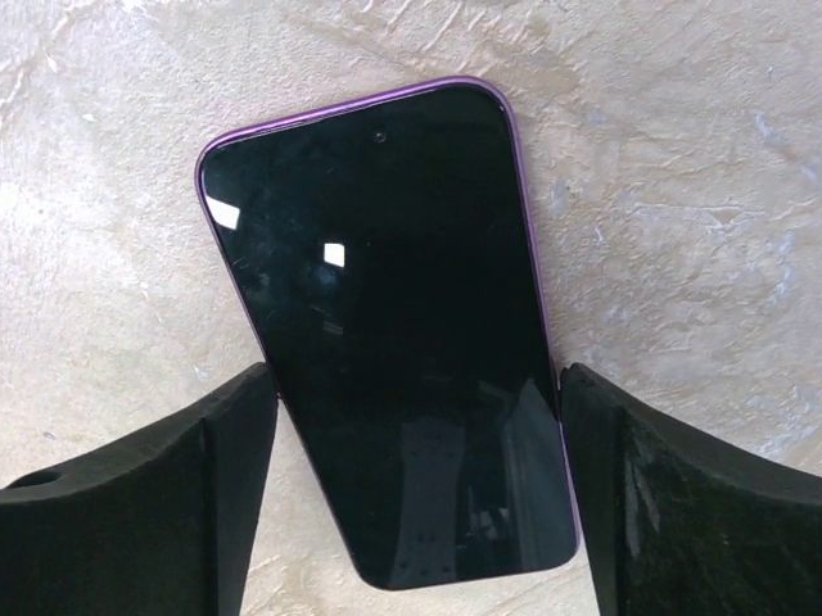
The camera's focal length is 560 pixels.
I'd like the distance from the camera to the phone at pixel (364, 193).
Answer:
Approx. 0.126 metres
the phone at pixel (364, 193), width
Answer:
Approx. 0.072 metres
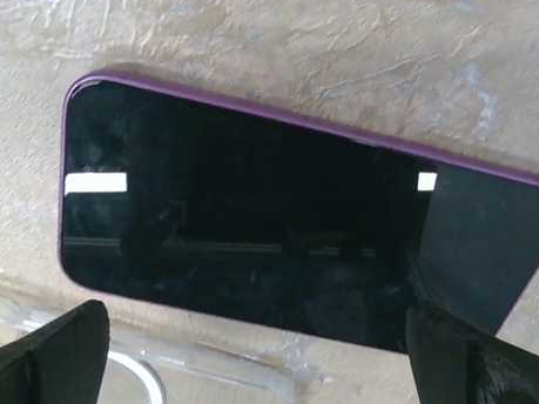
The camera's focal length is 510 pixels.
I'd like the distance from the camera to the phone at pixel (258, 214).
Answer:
Approx. 0.152 metres
